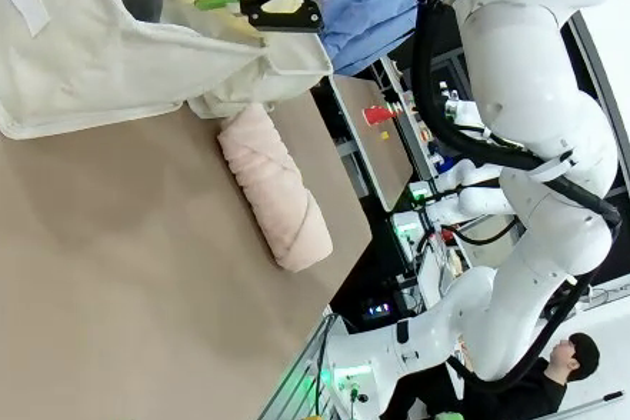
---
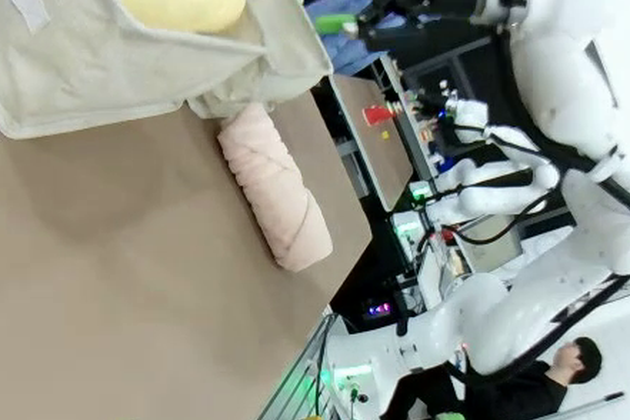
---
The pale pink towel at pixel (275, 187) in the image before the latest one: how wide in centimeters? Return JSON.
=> {"answer_cm": 7.5}
